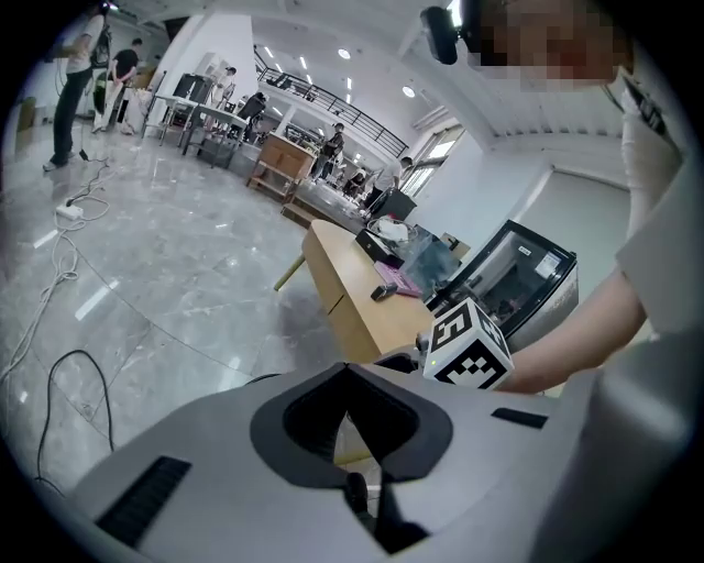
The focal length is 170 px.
Find the depth of pixel 278,161. I need it in m.
About 1.716 meters
What is the distance between the camera and pixel 284,324? I need it in m.
About 0.771 meters
From this vantage point, how far off is pixel 426,277? I need it in m.
About 1.728 meters
Which object lies further away from the lens, pixel 448,328 or pixel 297,367?
Pixel 297,367
